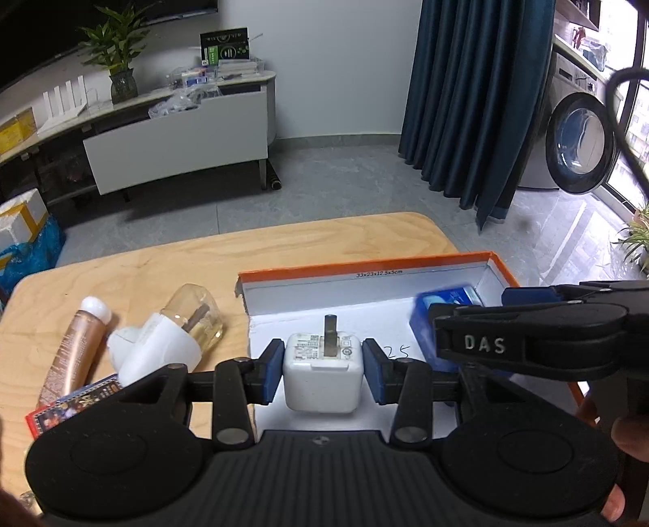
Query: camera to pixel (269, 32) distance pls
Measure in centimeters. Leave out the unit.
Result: 98.3
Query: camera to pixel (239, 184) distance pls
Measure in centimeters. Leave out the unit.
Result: 120.2
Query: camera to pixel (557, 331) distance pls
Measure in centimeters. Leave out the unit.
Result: 8.1
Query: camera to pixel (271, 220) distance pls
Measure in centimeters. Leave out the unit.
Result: 103.6
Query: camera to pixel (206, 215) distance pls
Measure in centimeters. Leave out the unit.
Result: 104.1
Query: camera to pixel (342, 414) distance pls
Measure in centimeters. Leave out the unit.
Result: 19.8
